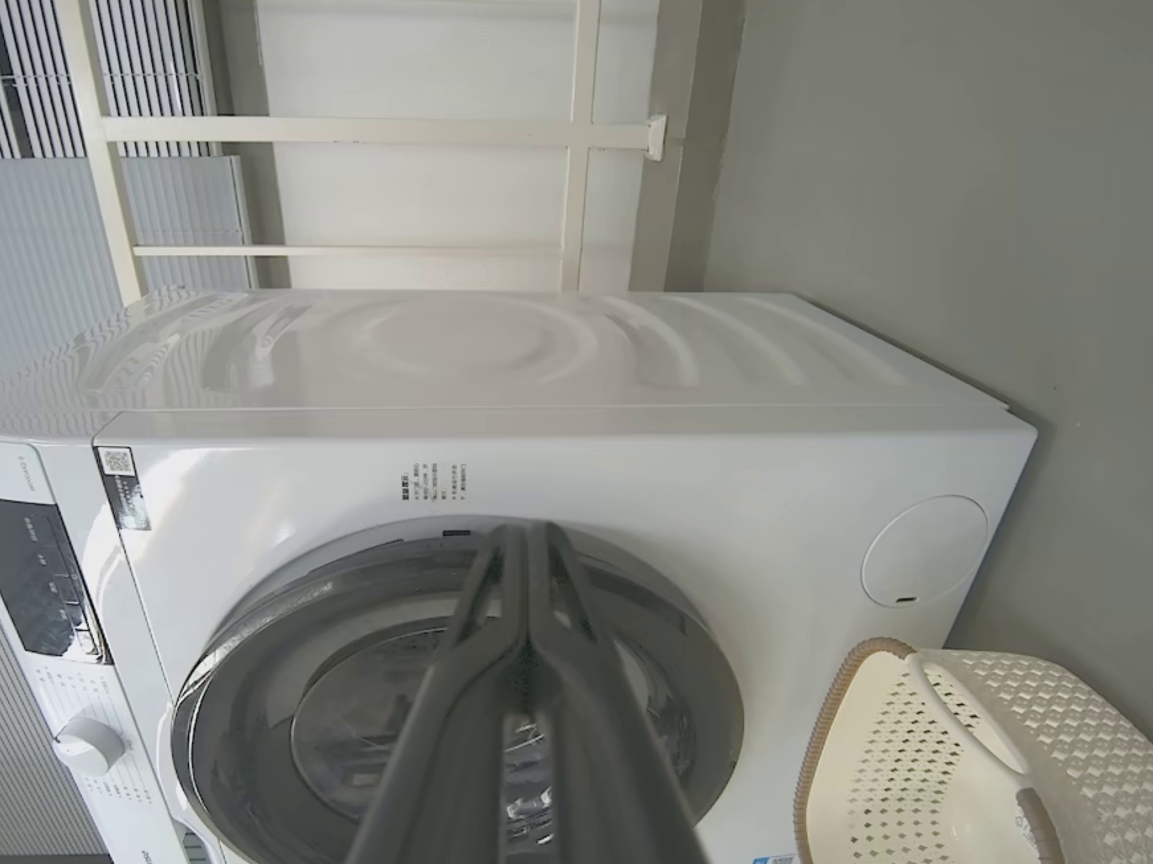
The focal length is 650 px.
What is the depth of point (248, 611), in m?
0.441
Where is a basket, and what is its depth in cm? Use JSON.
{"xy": [1057, 786], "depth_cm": 32.6}
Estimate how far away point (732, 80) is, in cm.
94.7
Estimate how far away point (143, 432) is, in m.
0.414
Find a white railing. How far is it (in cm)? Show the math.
Position in the image: (580, 135)
Opposite edges: (82, 133), (591, 118)
Span in pixels = sqrt((591 - 82)^2 + (133 - 118)^2) = 509 px
Actual span ≈ 73.9 cm
Distance = focal length * actual span / span in pixels = 650 * 73.9 / 509 = 94.4 cm
